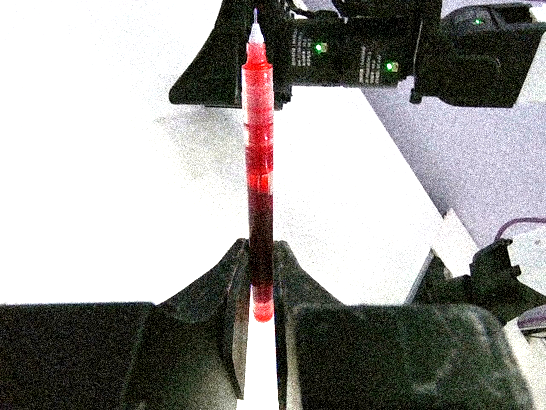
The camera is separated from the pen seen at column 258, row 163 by 0.112 m.
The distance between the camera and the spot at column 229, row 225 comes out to 0.331 m.
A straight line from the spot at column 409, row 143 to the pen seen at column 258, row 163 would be 0.697 m long.
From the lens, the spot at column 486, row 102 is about 0.257 m away.
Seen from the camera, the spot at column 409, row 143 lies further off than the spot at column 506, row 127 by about 0.110 m.
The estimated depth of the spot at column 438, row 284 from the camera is 0.505 m.
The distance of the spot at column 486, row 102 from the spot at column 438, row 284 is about 0.327 m.
